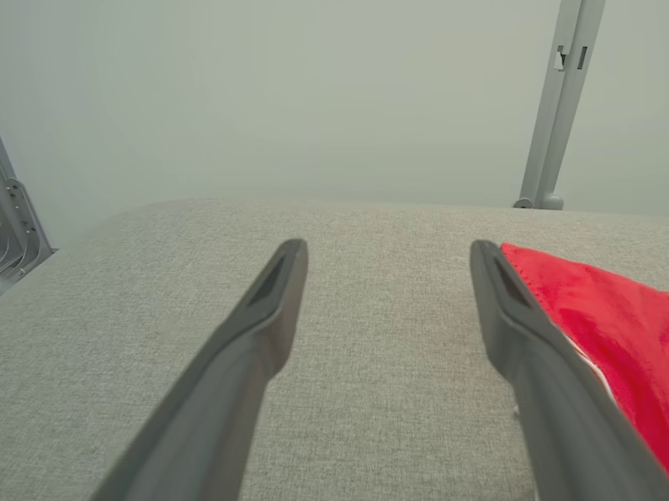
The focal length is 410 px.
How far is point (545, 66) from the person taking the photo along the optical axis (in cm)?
60.8

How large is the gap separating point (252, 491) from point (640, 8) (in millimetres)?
775

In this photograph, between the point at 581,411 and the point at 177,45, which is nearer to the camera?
the point at 581,411

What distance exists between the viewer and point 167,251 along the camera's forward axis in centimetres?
37.8

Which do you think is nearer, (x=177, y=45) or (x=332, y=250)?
(x=332, y=250)

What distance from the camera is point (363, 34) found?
0.62m

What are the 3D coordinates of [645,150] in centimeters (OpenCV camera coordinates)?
(54.7, -17.5, 66.2)

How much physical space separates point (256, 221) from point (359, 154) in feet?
1.20

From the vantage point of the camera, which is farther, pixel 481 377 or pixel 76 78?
pixel 76 78

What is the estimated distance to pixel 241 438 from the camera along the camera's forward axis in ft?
0.23

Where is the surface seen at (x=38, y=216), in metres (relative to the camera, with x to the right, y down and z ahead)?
(-0.610, -0.071, 0.897)

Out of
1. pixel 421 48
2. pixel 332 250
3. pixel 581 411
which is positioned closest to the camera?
pixel 581 411

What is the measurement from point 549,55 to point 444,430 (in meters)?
0.62

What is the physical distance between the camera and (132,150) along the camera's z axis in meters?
0.78

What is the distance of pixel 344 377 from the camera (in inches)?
9.65

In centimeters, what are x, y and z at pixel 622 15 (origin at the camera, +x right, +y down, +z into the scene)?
(43.7, -35.9, 56.1)

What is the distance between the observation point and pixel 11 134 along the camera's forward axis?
2.610 feet

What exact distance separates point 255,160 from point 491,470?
66.1 centimetres

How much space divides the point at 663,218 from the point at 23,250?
1.15 metres

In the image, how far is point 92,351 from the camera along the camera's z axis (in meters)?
0.28

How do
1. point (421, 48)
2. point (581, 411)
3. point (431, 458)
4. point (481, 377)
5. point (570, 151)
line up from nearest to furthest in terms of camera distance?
point (581, 411)
point (431, 458)
point (481, 377)
point (421, 48)
point (570, 151)

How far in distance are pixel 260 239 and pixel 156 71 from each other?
18.95 inches

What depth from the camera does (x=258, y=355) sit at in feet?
0.25
